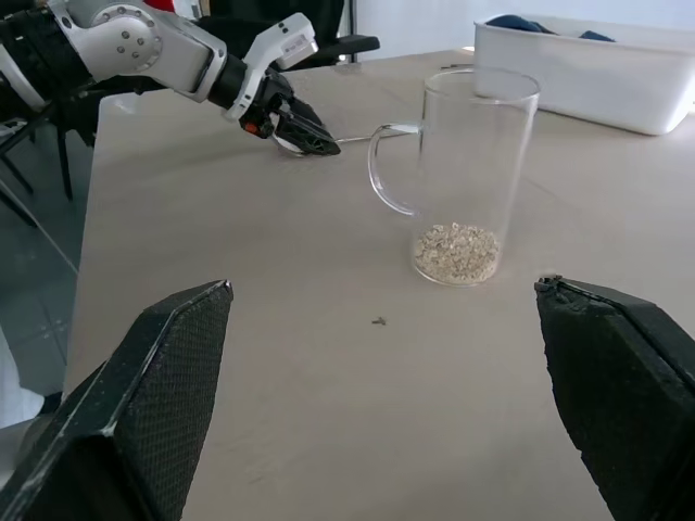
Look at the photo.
Depth reading at the tiny crumb? approx. 24.1 cm
Which is nearer to us in this shot, the little oatmeal or the spot at pixel (391, 84)? the little oatmeal
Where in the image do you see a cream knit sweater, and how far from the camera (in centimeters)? not in this picture
